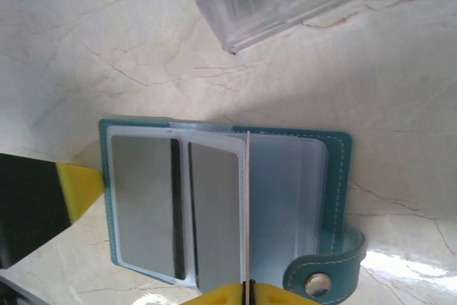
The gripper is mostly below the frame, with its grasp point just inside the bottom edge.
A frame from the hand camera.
alignment move for the holder at (x=336, y=192) (centimetres)? Positive means right and down.
[4.0, -0.9]

Estimate depth: the holder at (x=336, y=192). Use centimetres.
13.6

